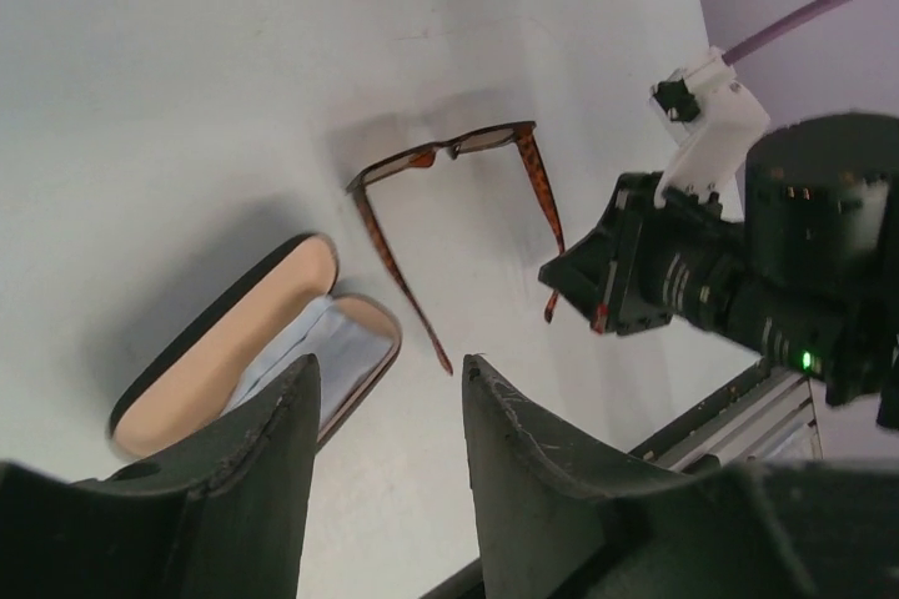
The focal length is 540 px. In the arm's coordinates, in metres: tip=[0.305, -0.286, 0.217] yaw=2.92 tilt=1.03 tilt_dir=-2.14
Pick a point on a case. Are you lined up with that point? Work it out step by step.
Case: at (227, 338)
Where the gripper would land if lowered straight down: (233, 349)
Gap right in the image ≈ -0.005 m
Gap up in the image ≈ 0.007 m
Image right, in the arm's axes = (cos(yaw), sin(yaw)) = (cos(2.92), sin(2.92)) = (-0.976, 0.220)
Image up, in the arm's axes = (-sin(yaw), cos(yaw)) = (-0.220, -0.976)
Move = gap right × image right + gap up × image up = -0.005 × (-0.976, 0.220) + 0.007 × (-0.220, -0.976) = (0.003, -0.008) m
Goal = tip + move = (0.305, -0.286) + (0.003, -0.008) = (0.308, -0.294) m
Length of the move = √(0.003² + (-0.008)²) = 0.009 m
Lined up (within 0.02 m)? 0.009 < 0.02, so yes
